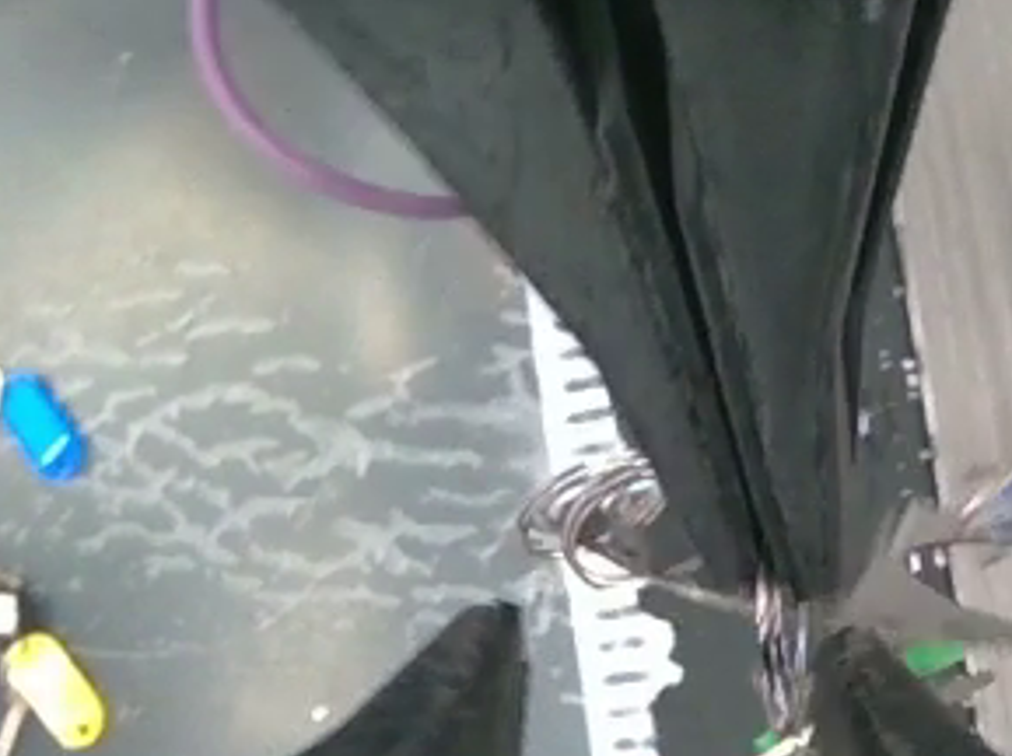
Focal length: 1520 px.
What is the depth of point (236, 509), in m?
0.559
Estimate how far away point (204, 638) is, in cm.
56.1
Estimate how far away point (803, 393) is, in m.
0.131
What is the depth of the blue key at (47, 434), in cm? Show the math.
Physical size ≈ 4.7 cm
Endpoints: (7, 384), (79, 474)
Size in pixels = √((79 - 7)² + (474 - 384)²) = 115 px
Distance from the camera = focal length · physical size / size in pixels = 1520 · 4.7 / 115 = 62.1 cm
